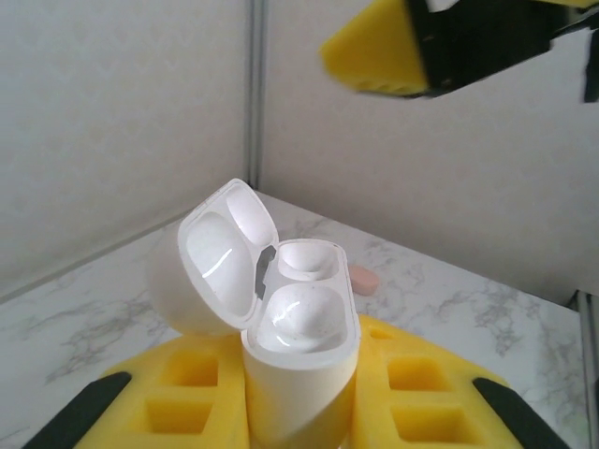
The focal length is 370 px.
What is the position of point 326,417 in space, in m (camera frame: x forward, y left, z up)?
(0.063, -0.005, -0.034)

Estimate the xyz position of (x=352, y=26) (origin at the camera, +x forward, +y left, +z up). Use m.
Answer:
(0.185, -0.028, 0.100)

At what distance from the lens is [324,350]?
0.208 feet

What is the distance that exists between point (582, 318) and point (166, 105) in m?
0.79

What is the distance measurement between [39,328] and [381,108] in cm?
66.8

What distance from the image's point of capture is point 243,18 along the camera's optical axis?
750 mm

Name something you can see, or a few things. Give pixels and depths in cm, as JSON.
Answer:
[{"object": "case", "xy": [302, 328], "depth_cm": 6.9}]

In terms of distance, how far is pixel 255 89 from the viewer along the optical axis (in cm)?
82.9

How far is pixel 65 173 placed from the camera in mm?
549

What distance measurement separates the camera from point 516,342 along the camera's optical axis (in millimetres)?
521

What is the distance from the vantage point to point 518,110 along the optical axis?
59.4 centimetres

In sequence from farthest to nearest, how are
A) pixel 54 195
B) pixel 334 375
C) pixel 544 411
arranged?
pixel 54 195 > pixel 544 411 > pixel 334 375

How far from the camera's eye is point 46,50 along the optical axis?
47.1cm

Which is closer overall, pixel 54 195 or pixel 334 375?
pixel 334 375

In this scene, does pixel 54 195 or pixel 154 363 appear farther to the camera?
pixel 54 195

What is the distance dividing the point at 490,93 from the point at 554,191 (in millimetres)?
197

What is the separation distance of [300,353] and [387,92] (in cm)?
18.2

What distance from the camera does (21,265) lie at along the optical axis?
1.779ft
